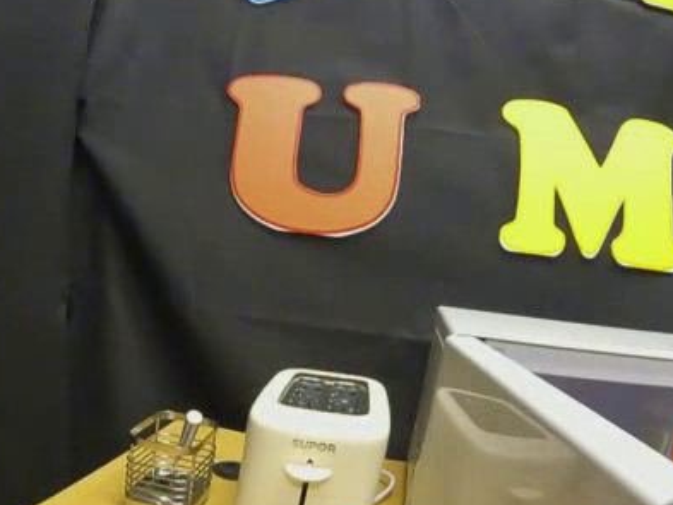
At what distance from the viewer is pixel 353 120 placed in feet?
2.89

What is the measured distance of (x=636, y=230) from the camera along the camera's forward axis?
82.9 cm

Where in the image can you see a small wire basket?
(170, 464)

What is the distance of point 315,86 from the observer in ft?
2.92

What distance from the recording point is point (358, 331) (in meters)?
0.84

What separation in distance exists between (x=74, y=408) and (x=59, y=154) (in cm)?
49.5

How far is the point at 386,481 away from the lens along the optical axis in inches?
24.79

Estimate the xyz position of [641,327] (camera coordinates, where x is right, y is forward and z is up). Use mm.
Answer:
(513, 804, -124)

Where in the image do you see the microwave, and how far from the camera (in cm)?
[636,370], 43.7 cm

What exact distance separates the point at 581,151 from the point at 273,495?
2.544 ft

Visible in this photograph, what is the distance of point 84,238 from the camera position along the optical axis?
33.17 inches

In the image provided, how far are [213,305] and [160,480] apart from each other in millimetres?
413

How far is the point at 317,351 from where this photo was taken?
2.757ft

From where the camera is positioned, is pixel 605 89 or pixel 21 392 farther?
pixel 605 89

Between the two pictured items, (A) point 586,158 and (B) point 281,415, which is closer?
(B) point 281,415

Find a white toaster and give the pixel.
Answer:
(310, 464)

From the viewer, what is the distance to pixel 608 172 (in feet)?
2.78

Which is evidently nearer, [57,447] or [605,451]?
[605,451]

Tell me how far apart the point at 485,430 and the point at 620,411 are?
20.0cm

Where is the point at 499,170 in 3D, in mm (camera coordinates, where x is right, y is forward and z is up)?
(270, 868, 154)
